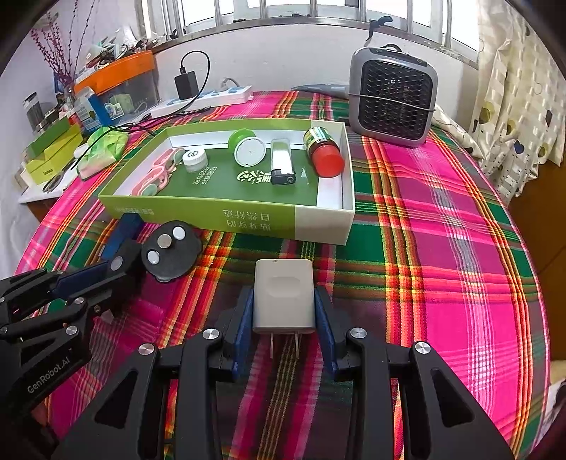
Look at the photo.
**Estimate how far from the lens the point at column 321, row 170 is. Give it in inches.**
8

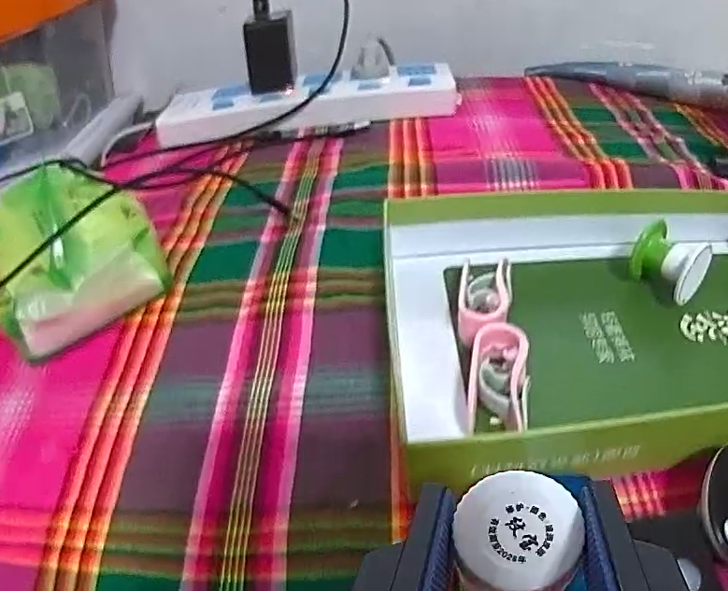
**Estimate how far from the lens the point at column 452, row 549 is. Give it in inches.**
4

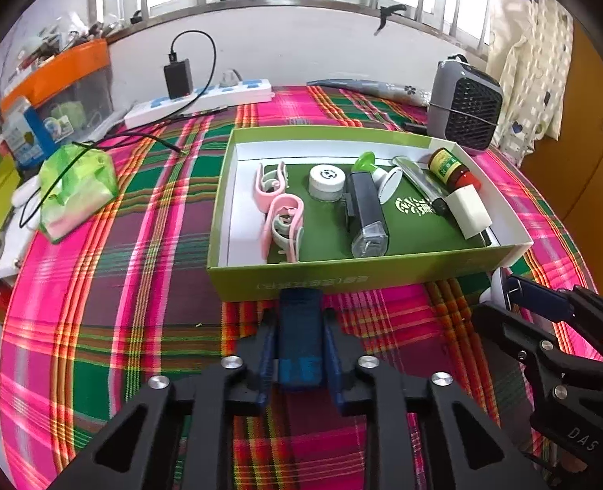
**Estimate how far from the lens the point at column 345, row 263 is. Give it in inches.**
4

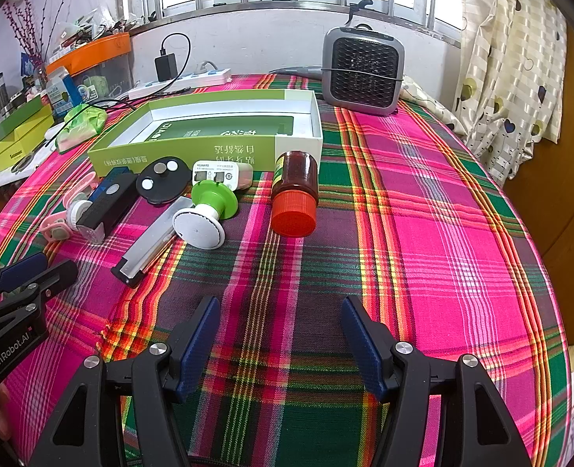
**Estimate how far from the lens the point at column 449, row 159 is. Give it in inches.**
10

